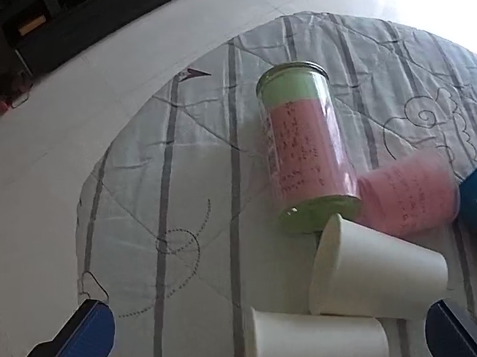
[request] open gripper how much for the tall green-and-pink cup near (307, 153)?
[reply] 2.1 inches
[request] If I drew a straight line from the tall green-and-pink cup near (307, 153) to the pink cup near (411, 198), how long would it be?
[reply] 3.3 inches
